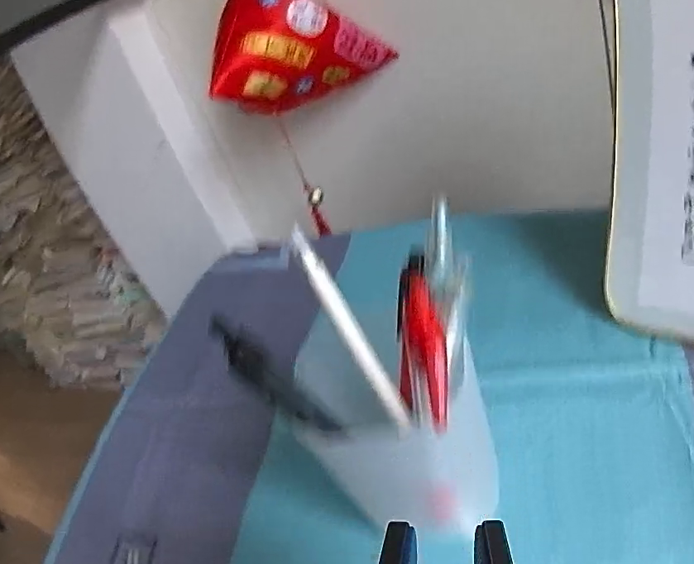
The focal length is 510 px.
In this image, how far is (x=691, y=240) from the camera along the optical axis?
234 millimetres

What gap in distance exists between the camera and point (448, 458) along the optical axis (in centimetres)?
17.5

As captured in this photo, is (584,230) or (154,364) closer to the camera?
(584,230)

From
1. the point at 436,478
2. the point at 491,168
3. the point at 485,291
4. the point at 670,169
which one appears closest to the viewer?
the point at 436,478

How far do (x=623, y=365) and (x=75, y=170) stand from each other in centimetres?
81.9

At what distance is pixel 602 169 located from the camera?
1.813 ft

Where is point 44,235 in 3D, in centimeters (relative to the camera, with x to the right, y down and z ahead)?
(-71.7, -15.1, 105.7)

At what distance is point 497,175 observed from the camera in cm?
61.2

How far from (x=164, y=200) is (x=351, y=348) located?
61.9 centimetres

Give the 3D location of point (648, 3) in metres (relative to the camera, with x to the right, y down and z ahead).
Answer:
(0.151, -0.168, 0.218)

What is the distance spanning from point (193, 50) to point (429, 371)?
63.1 centimetres

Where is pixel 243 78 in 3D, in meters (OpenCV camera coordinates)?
(-0.105, -0.200, 0.465)

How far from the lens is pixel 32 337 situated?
1431 mm

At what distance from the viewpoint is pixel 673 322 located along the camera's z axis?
250mm

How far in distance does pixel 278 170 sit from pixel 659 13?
0.564 metres

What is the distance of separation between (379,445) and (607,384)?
6.12 inches

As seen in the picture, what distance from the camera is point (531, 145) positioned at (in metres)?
0.568

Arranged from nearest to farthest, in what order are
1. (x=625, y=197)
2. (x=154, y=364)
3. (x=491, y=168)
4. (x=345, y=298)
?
(x=625, y=197), (x=345, y=298), (x=154, y=364), (x=491, y=168)

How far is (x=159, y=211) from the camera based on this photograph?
0.755 meters

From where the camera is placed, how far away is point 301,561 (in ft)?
0.767

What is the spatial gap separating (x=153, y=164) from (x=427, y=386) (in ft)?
2.150

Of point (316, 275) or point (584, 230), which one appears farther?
point (584, 230)

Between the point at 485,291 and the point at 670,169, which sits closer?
the point at 670,169
